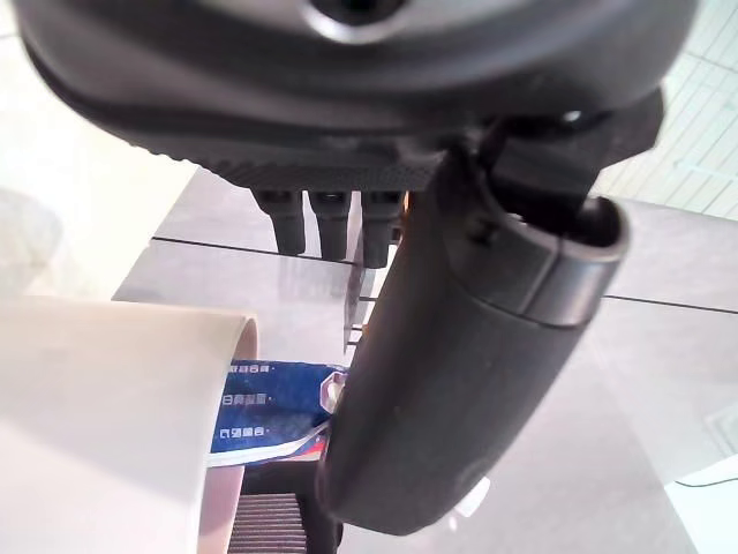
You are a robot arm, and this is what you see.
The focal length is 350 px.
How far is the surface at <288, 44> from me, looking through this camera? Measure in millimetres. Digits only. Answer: 43
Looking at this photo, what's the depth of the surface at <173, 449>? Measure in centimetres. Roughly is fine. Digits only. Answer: 7
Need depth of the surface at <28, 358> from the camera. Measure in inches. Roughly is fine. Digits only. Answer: 3
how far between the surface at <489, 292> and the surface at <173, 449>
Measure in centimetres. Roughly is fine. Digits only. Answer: 7
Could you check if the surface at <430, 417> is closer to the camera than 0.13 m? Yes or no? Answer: Yes.
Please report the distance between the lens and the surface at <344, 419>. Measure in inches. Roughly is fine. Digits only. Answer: 3
